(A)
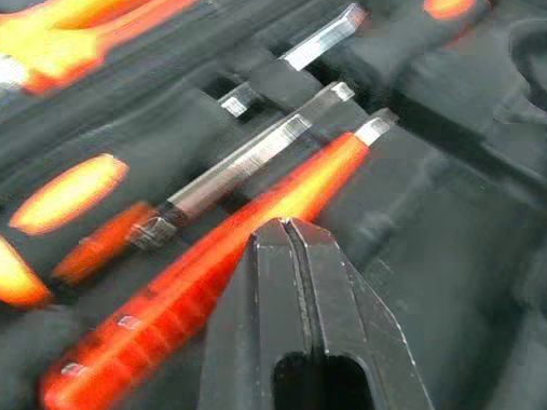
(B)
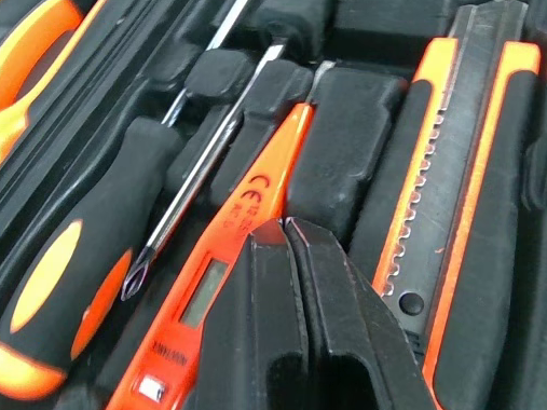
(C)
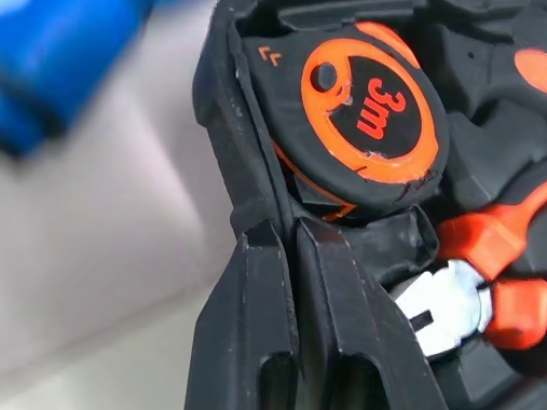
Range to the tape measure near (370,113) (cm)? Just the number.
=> 11.4
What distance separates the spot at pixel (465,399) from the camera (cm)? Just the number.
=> 11.4
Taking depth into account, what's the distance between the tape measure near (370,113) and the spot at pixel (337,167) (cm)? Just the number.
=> 2.0
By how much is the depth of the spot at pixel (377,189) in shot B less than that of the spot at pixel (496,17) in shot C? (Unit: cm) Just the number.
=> 4.2
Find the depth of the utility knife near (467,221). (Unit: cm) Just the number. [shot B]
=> 9.7
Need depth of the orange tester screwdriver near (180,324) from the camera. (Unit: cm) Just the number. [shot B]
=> 9.8
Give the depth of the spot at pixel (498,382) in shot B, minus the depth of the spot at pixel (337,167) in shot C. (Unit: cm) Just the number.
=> -2.3
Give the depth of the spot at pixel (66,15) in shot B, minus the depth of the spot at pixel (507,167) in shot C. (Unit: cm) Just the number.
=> 4.4
